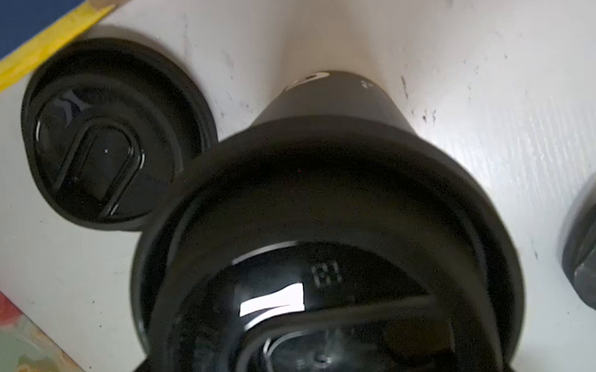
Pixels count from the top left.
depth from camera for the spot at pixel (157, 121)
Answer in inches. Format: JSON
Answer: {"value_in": 7.1}
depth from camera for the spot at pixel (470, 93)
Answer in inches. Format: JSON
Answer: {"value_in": 7.0}
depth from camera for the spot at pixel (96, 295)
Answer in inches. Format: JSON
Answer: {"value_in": 9.8}
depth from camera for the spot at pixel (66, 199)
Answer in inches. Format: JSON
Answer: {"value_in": 7.8}
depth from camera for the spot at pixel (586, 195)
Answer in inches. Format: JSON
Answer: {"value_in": 7.7}
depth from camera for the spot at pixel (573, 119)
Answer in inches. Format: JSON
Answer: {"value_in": 7.1}
